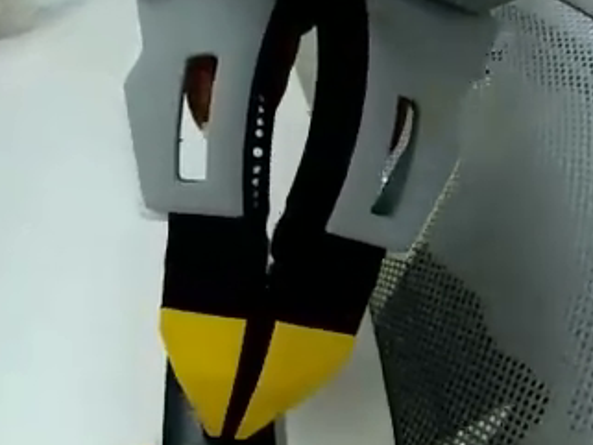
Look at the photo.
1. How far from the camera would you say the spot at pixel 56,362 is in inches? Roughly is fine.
5
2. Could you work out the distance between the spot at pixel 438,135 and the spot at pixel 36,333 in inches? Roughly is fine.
6
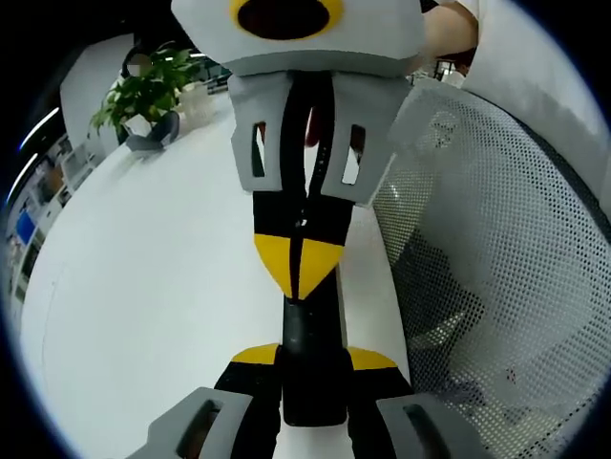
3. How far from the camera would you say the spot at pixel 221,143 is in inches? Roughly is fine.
13
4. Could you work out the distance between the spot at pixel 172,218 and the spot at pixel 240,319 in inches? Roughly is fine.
6
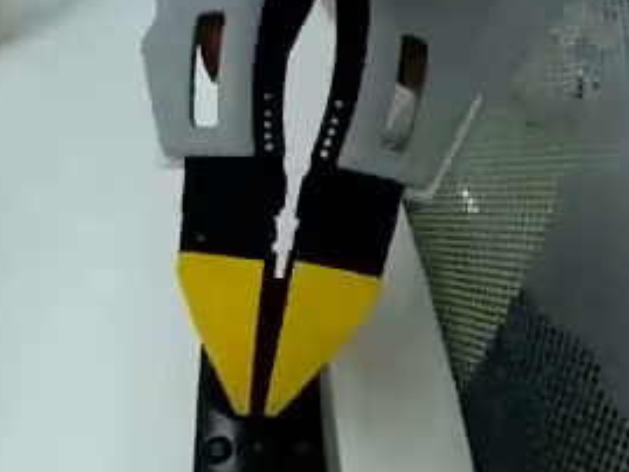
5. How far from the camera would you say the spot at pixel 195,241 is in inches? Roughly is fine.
4
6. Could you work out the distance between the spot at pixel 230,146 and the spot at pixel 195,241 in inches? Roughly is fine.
1
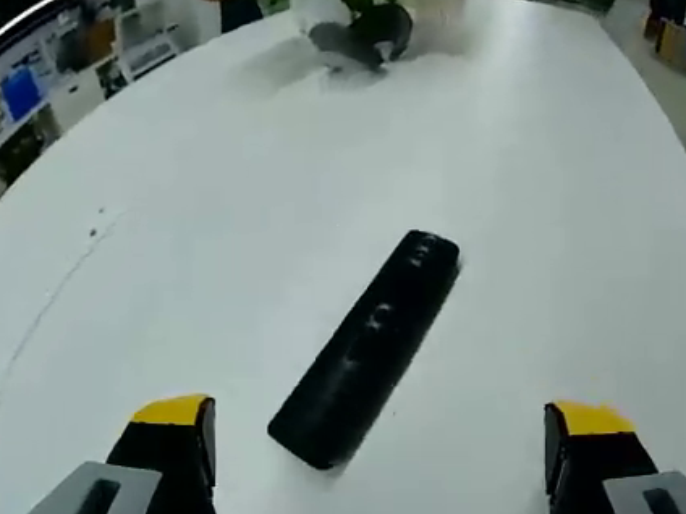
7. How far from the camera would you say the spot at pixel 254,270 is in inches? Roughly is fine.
9
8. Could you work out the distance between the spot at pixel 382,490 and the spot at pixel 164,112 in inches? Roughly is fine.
23
